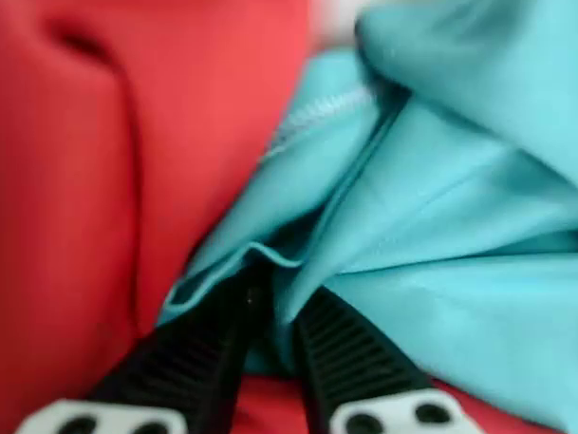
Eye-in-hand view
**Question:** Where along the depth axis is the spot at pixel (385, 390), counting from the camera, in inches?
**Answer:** Approx. 3.3 inches

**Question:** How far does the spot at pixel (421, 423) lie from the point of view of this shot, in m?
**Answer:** Approx. 0.075 meters

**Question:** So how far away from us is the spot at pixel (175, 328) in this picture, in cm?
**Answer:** Approx. 10.0 centimeters

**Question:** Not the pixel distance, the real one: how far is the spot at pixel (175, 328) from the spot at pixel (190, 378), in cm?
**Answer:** Approx. 1.7 centimeters

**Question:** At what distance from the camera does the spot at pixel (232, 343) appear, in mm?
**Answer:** Approx. 98 millimeters

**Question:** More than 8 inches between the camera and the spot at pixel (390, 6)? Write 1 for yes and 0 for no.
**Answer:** 0

